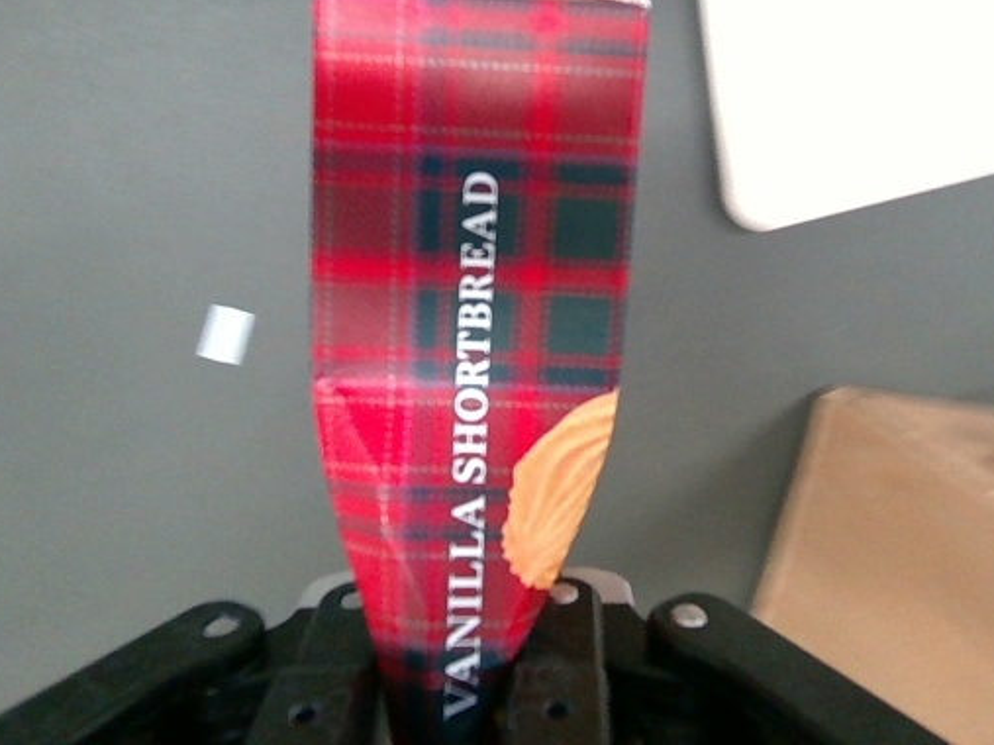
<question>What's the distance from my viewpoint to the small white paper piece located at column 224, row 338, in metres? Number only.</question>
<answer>0.499</answer>
